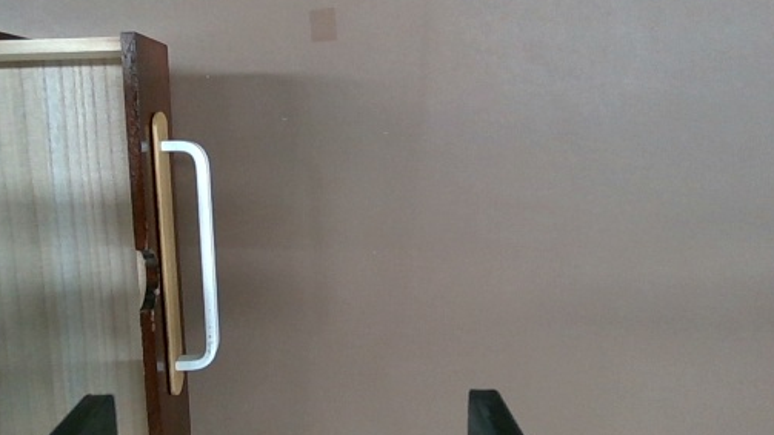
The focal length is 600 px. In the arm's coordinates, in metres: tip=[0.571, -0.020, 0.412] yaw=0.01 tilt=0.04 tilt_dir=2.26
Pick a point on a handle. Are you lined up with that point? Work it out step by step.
Handle: at (168, 146)
Going straight down, the gripper lands at: (328, 181)
Gap right in the picture ≈ -0.107 m
Gap up in the picture ≈ 0.045 m
Picture right, in the arm's axes = (cos(yaw), sin(yaw)) = (cos(0.01), sin(0.01)) = (1.000, 0.010)
Picture up, in the arm's axes = (-sin(yaw), cos(yaw)) = (-0.010, 1.000)
Move = gap right × picture right + gap up × picture up = -0.107 × (1.000, 0.010) + 0.045 × (-0.010, 1.000) = (-0.107, 0.044) m
Target = tip + move = (0.571, -0.020) + (-0.107, 0.044) = (0.464, 0.024) m
Distance to move = √((-0.107)² + 0.044²) = 0.116 m
Lined up (within 0.02 m)? 0.116 ≥ 0.02, so no
